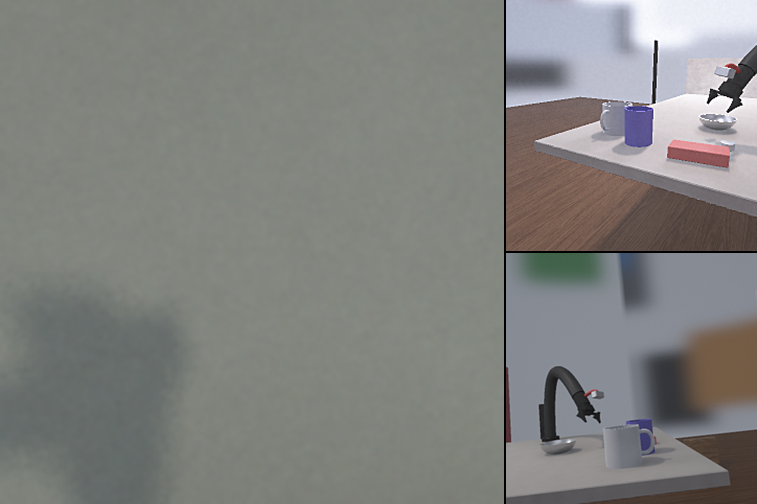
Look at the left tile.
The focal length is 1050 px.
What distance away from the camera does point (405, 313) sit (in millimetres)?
191

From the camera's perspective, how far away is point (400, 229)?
194 mm

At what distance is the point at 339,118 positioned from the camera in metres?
0.196

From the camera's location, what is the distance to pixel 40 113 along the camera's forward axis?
0.185 m

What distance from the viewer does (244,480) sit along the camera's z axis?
18.0cm

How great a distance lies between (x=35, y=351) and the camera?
0.580 ft

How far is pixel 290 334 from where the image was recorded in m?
0.186

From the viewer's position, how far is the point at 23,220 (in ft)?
0.593
